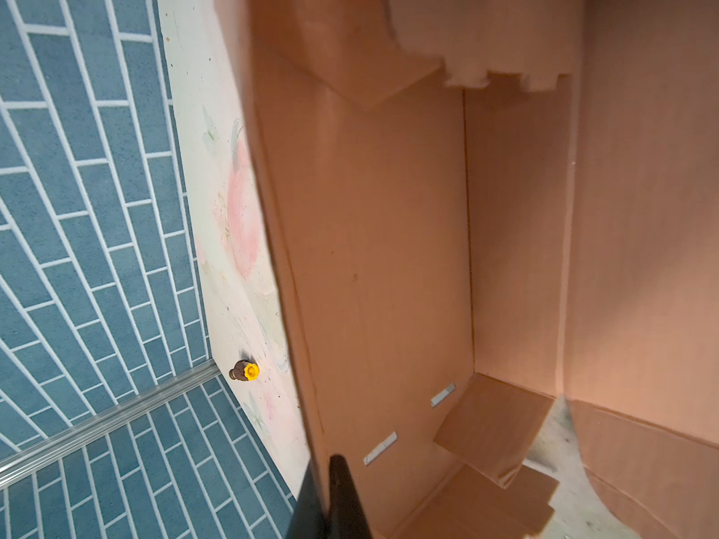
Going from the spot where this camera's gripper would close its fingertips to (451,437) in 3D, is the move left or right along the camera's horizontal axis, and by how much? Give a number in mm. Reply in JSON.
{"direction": "right", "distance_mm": 55}

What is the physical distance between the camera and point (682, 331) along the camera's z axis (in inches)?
4.32

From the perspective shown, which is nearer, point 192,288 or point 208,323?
point 192,288

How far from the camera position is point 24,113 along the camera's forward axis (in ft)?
1.012

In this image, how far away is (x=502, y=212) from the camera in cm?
13.9

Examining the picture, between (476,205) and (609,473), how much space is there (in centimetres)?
11.3

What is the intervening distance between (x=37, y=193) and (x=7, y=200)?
0.028m

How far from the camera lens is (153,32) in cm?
36.0

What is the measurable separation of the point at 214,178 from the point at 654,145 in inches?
15.30

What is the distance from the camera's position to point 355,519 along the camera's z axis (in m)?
0.064

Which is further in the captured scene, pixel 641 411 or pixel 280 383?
pixel 280 383

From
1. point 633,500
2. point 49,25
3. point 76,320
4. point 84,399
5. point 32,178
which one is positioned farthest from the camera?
point 84,399

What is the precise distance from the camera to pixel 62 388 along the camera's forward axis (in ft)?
1.604

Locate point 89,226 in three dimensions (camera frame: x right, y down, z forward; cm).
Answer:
(-39.2, -5.9, 40.3)

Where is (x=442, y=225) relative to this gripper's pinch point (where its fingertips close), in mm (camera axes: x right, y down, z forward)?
(46, -75, 48)

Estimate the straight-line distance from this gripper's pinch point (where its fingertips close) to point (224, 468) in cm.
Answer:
65.8

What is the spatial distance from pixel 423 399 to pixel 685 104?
0.398 ft

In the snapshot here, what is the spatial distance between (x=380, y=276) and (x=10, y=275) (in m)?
0.540

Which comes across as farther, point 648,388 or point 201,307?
point 201,307

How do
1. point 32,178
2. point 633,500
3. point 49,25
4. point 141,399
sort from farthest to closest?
1. point 141,399
2. point 32,178
3. point 49,25
4. point 633,500

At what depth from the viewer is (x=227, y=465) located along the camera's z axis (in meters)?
0.590

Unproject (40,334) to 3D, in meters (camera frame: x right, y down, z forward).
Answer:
(-0.508, 0.095, 0.419)

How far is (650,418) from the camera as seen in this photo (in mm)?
121

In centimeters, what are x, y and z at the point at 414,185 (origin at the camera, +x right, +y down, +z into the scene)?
(2.0, -3.0, 12.3)

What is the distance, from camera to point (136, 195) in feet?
1.407

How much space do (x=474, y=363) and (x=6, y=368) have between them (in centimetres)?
67.1

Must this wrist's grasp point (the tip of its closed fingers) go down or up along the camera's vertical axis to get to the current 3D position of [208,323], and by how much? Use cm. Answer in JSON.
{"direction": "down", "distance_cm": 5.4}
